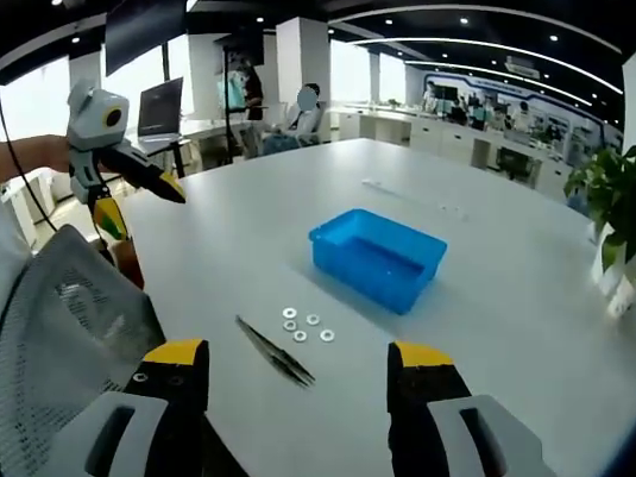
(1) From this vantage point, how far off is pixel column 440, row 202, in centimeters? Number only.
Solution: 58.4
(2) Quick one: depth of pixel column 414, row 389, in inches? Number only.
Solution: 2.7
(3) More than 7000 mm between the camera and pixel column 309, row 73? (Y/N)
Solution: N
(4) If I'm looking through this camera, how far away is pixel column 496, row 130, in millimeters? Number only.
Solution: 3730
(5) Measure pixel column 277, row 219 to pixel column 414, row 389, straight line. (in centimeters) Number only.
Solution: 45.3
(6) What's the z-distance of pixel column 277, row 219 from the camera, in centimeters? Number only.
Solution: 49.8
